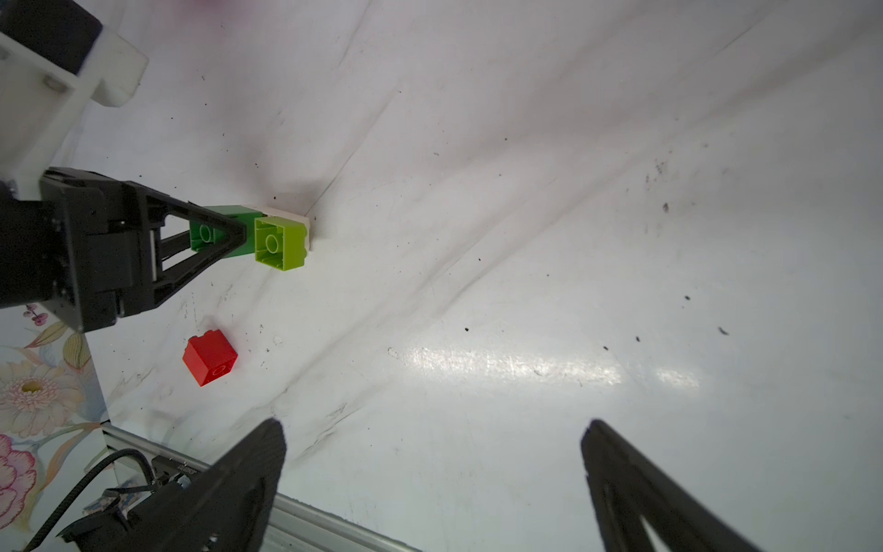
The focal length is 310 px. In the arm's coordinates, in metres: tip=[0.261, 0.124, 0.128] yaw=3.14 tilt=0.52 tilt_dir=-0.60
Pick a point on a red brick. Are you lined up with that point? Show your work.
Red brick: at (210, 357)
Spot straight below the gripper: (512, 317)
Gap right in the image ≈ -0.310 m
Gap up in the image ≈ -0.083 m
Image right, in the arm's axes = (cos(yaw), sin(yaw)) = (cos(3.14), sin(3.14)) = (-1.000, 0.002)
Image up, in the arm's axes = (-sin(yaw), cos(yaw)) = (-0.002, -1.000)
Move = gap right × image right + gap up × image up = -0.310 × (-1.000, 0.002) + (-0.083) × (-0.002, -1.000) = (0.310, 0.082) m
Goal = tip + move = (0.261, 0.124) + (0.310, 0.082) = (0.571, 0.206) m
Length of the move = √(0.310² + 0.082²) = 0.321 m
Lined up (within 0.02 m)? 0.321 ≥ 0.02, so no
